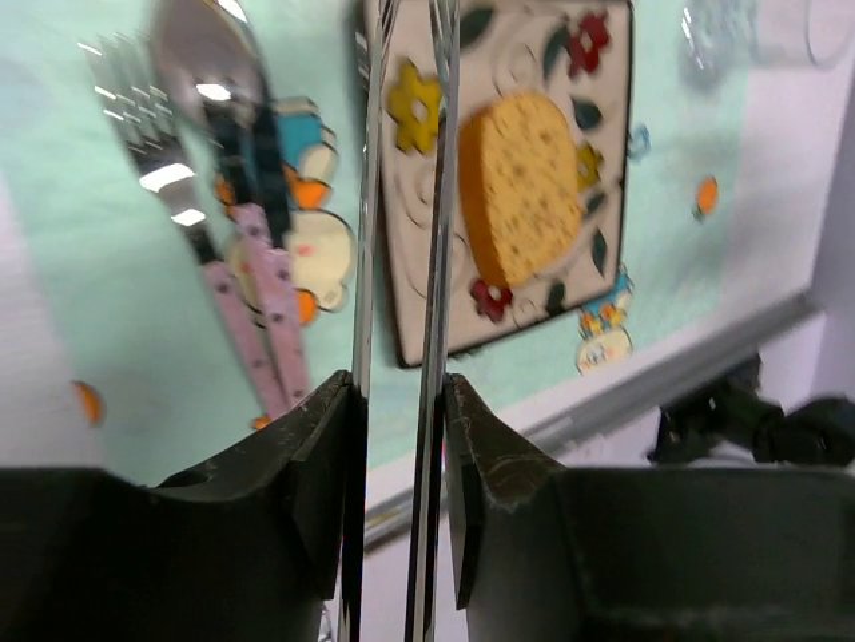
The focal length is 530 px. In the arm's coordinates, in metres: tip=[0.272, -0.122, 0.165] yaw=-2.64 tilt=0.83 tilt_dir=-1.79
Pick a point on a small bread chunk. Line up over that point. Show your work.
Small bread chunk: pixel (517, 150)
Going straight down, the gripper lands at: (242, 290)
Gap right in the picture: about 0.158 m
Gap up in the picture: about 0.068 m
Picture right, in the arm's axes = (cos(yaw), sin(yaw)) = (cos(-2.64), sin(-2.64)) = (-0.877, -0.481)
Picture up, in the arm's axes = (-sin(yaw), cos(yaw)) = (0.481, -0.877)
Move = gap right * picture right + gap up * picture up = 0.158 * (-0.877, -0.481) + 0.068 * (0.481, -0.877) = (-0.106, -0.136) m
Target = tip + move = (0.272, -0.122) + (-0.106, -0.136) = (0.166, -0.258) m
Length of the move = sqrt((-0.106)^2 + (-0.136)^2) = 0.172 m
Already lined up (within 0.02 m)? 0.172 >= 0.02, so no
